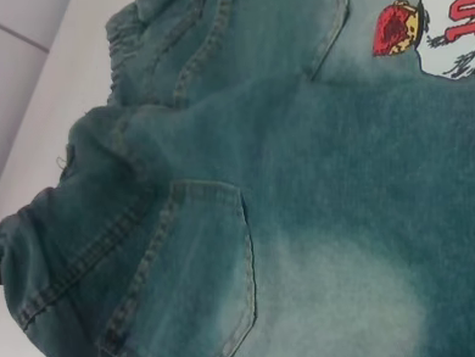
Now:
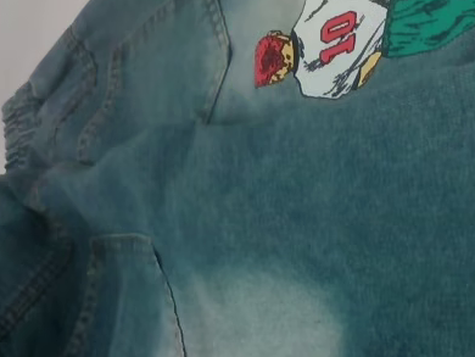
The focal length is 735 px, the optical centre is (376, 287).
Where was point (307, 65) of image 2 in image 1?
[430, 40]
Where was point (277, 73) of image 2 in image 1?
[398, 45]
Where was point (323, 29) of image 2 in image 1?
[452, 6]
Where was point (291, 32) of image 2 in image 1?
[418, 3]
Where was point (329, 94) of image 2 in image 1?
[449, 74]
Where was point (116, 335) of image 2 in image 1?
[185, 278]
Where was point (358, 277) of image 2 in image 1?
[453, 264]
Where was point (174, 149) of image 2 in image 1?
[278, 104]
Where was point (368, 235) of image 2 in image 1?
[470, 224]
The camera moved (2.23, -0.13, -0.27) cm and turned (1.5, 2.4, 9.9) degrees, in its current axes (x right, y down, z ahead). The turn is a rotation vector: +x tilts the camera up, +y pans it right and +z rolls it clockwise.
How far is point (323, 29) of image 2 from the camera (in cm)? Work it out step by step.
Match in image 1: (452, 6)
Lens distortion: small
Corrected for the turn = (452, 6) rotated by (-1.5, -2.4, -9.9) degrees = (373, 22)
Disparity in x = 373 - 323 = 50 px
Pixels from centre = 373 - 376 = -3 px
Depth = (focal length * move right - pixels from centre * move ahead) / disparity = (735 * 2.23 - (-3) * (-0.27)) / 50 = (1639.05 - 0.81) / 50 = 1638.24 / 50 = 32.8 cm
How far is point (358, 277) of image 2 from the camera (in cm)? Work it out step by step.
Match in image 1: (453, 264)
Lens distortion: small
Corrected for the turn = (453, 264) rotated by (-1.5, -2.4, -9.9) degrees = (419, 273)
Disparity in x = 419 - 358 = 61 px
Pixels from centre = 419 - 376 = 43 px
Depth = (focal length * move right - pixels from centre * move ahead) / disparity = (735 * 2.23 - 43 * (-0.27)) / 61 = (1639.05 - (-11.61)) / 61 = 1650.66 / 61 = 27.1 cm
